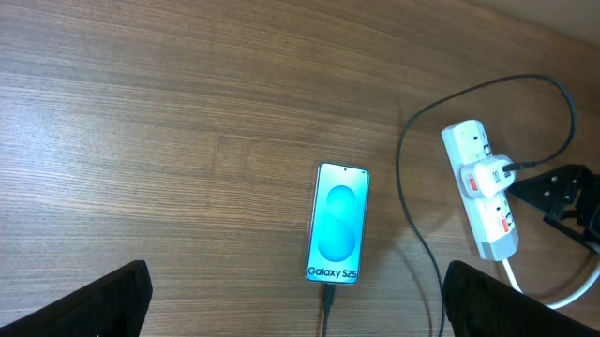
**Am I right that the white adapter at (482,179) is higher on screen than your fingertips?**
yes

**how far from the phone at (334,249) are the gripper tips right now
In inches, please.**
11.4 inches

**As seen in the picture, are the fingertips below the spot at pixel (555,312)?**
no

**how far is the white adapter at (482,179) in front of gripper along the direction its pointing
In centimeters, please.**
28.6 centimeters

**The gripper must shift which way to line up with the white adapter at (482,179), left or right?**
right

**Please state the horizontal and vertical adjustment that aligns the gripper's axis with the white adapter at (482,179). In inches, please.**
right: 9.5 inches / down: 4.6 inches

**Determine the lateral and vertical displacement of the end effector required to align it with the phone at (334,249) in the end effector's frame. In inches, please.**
right: 1.6 inches / down: 7.2 inches

